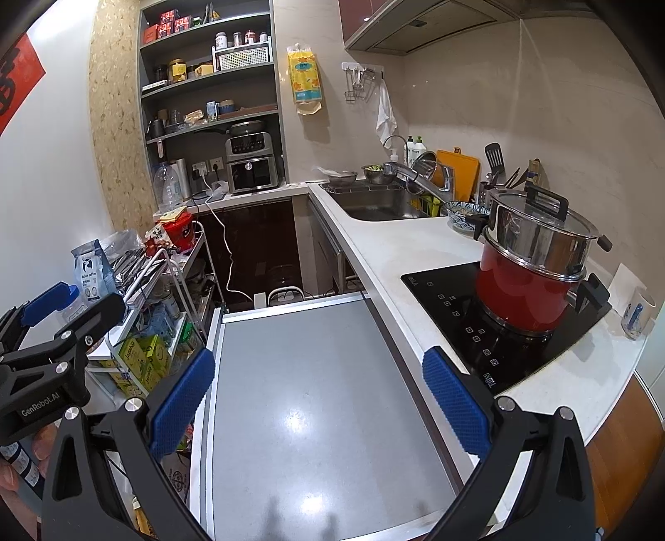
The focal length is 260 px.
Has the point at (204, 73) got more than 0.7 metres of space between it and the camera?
Yes.
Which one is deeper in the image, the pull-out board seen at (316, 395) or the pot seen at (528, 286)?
The pull-out board.
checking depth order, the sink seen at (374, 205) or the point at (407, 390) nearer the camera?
The point at (407, 390).
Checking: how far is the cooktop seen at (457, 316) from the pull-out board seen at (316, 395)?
0.274 metres.
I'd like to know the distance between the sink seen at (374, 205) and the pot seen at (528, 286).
1.073 metres.
